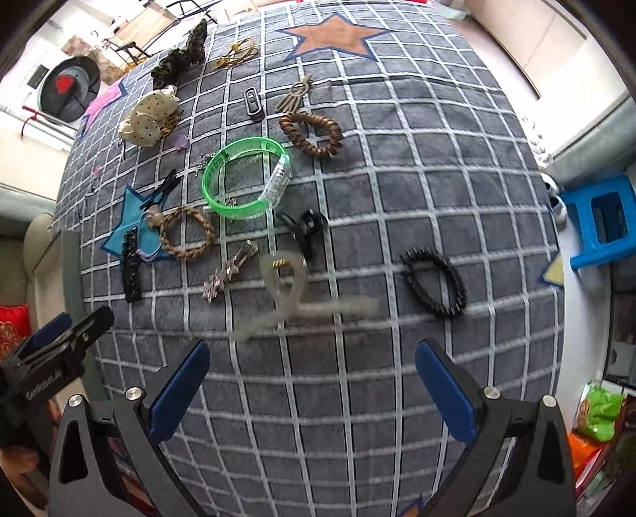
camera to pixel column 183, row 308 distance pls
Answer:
approximately 19.7 centimetres
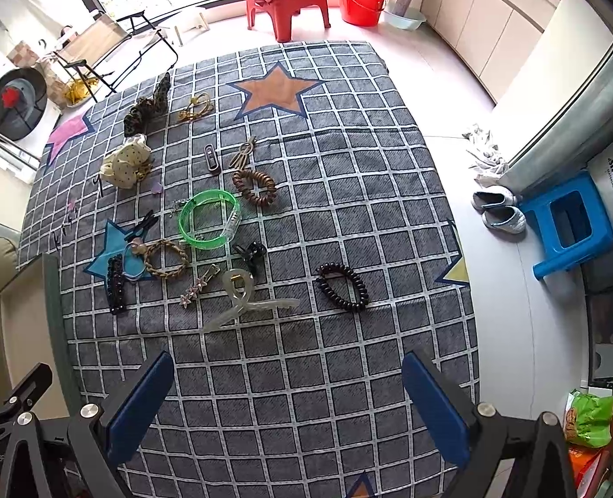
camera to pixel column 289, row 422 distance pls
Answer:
approximately 24.9 centimetres
